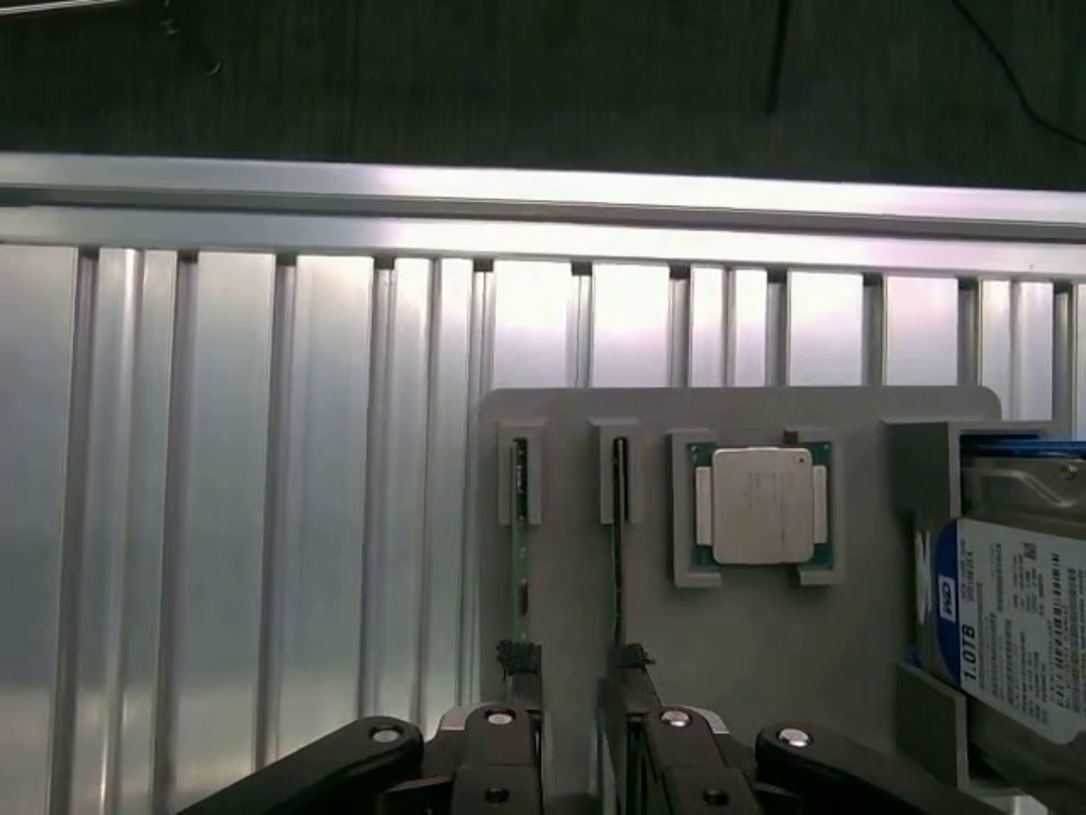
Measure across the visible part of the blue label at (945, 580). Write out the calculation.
Physical span ≈ 5.0 cm
Edge pixels: (944, 529), (948, 670)
Span in the image = sqrt((948 - 944)^2 + (670 - 529)^2) = 141 px
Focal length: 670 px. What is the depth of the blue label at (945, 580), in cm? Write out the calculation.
Distance = focal length * physical span / span in the image = 670 * 5.0 / 141 = 23.8 cm
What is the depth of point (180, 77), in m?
1.108
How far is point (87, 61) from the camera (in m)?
1.103
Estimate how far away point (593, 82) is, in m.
1.136
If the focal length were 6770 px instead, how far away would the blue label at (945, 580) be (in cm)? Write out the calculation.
Distance = focal length * physical span / span in the image = 6770 * 5.0 / 141 = 240.1 cm
